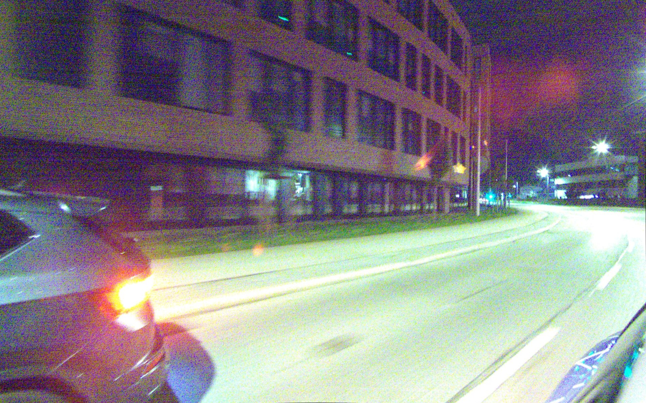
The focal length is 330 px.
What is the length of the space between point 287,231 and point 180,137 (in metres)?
4.93

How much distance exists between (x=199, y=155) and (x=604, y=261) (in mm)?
13649

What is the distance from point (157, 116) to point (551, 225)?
19800 mm

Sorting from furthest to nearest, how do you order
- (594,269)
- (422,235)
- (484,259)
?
(422,235), (484,259), (594,269)

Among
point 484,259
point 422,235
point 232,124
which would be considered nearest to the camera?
point 484,259

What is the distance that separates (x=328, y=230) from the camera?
1238 cm

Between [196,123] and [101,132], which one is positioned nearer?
[101,132]

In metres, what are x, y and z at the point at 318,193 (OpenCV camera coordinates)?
(0.01, -0.24, 18.75)

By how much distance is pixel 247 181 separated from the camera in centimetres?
1567

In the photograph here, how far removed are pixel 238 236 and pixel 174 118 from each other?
184 inches

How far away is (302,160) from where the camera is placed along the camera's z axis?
15446 mm

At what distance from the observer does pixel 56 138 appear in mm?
10482

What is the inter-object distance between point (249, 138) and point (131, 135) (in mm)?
4238

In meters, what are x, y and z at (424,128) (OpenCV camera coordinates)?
(7.41, -4.69, 23.38)

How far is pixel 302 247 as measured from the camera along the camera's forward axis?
9.19m

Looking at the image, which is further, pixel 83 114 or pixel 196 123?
pixel 196 123

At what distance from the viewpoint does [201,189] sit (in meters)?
14.1

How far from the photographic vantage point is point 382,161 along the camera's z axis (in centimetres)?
1966

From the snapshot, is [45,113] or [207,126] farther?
[207,126]

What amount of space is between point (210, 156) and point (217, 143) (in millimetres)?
1816

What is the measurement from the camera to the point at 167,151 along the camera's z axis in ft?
42.5

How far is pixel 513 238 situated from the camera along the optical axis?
1242cm

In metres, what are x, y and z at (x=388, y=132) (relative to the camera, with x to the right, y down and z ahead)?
(4.27, -3.87, 20.46)
